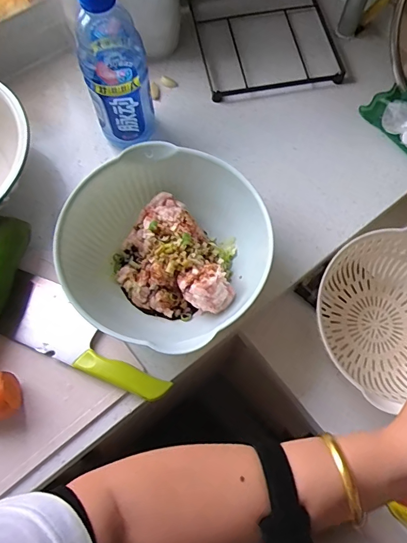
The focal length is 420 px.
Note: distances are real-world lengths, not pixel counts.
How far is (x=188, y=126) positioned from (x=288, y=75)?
199 millimetres

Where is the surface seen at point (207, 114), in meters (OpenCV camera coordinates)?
(0.007, -0.262, 0.689)

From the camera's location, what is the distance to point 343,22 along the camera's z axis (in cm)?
72.1

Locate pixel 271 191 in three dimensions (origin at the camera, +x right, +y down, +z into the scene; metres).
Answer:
(0.103, -0.120, 0.625)

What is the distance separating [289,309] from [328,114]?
33.1 cm

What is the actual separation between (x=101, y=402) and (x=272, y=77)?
58.4 cm

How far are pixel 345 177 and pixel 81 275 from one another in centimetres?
42.0

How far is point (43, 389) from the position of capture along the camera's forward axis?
1.727 feet

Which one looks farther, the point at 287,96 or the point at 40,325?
the point at 287,96

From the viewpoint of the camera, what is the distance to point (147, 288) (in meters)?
0.546

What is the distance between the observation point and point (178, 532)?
0.279 metres

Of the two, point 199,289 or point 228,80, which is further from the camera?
point 228,80

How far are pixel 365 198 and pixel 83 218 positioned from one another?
0.413m

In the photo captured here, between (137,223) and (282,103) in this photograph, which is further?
(282,103)

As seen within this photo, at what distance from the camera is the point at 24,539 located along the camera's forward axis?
0.232 meters

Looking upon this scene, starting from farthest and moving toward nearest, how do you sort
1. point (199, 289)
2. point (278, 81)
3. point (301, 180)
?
point (278, 81) > point (301, 180) > point (199, 289)

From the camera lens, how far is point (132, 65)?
517mm

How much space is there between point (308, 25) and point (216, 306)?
0.555 metres

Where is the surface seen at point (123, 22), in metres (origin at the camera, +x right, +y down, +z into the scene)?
(-0.103, -0.317, 0.525)

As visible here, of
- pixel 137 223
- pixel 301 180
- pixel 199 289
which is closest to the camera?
pixel 199 289

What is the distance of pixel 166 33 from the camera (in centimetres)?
65.0

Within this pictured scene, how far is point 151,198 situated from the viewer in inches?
22.83

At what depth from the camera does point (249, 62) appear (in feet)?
2.330
